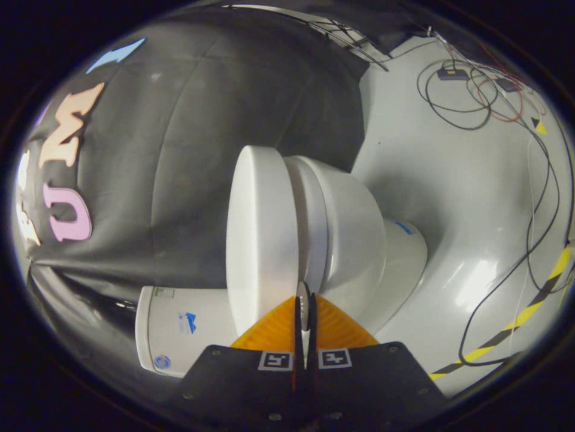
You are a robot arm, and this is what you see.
point x=200, y=90 depth from viewpoint: 434 millimetres
the tank at pixel x=180, y=330 depth: 359 millimetres
point x=404, y=206 depth value: 463 millimetres
depth to the black cloth wall at pixel x=203, y=138: 529 millimetres
line length the black cloth wall at pixel x=203, y=138 to point x=280, y=144: 252 millimetres
